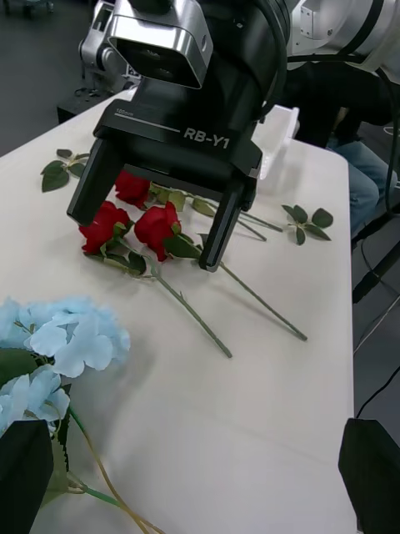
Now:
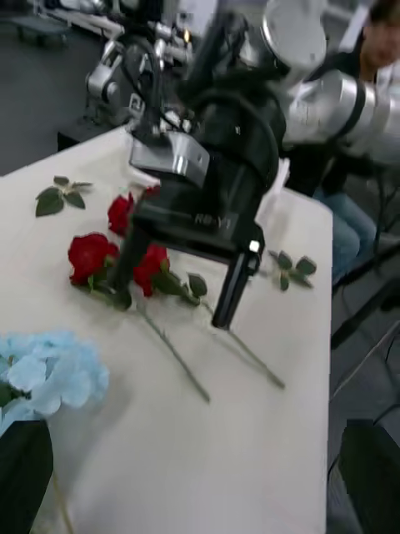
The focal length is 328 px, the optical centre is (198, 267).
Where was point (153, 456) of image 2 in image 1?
[180, 412]
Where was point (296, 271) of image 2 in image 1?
[312, 224]
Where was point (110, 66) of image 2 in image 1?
[102, 30]
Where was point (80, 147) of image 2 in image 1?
[79, 117]
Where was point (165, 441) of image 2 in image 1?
[190, 397]
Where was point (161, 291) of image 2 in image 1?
[175, 255]
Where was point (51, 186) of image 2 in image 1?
[55, 160]
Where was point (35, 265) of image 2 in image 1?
[47, 239]
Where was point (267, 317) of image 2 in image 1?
[284, 272]
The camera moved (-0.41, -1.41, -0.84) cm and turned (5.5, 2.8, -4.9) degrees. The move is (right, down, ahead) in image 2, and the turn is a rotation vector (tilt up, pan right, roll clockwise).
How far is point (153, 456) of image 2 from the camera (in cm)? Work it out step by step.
In image 1: (180, 412)
Lens distortion: small
Without the rotation = (180, 412) rotated by (-5.5, -2.8, 4.9) degrees = (148, 449)
Parallax in y = 449 - 456 = -7 px, too small to triangulate
Depth by eye ≈ 36.5 cm
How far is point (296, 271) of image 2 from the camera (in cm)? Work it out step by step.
In image 1: (312, 224)
Lens distortion: small
Without the rotation = (312, 224) rotated by (-5.5, -2.8, 4.9) degrees = (295, 265)
Parallax in y = 265 - 271 = -6 px, too small to triangulate
Depth by eye ≈ 70.8 cm
